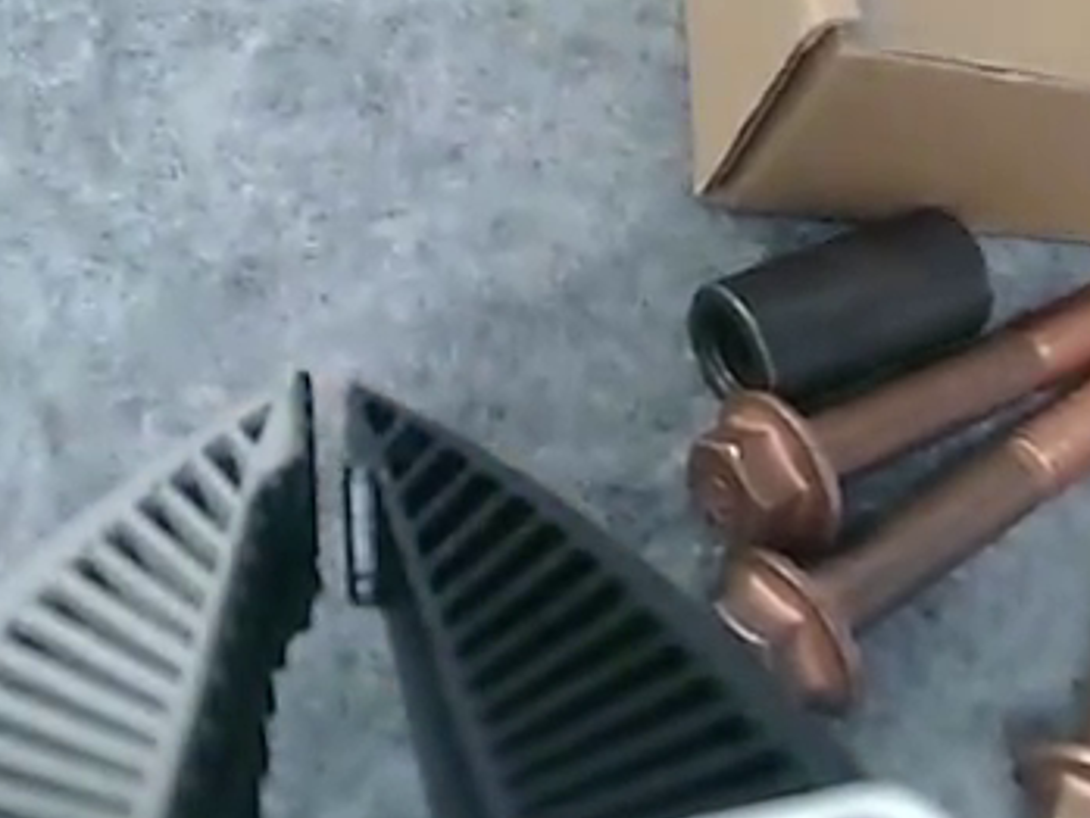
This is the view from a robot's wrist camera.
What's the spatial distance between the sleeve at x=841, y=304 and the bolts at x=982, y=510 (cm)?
2.9 centimeters
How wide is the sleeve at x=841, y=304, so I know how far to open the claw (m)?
0.019 meters
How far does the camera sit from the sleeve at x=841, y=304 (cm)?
17.1 centimeters
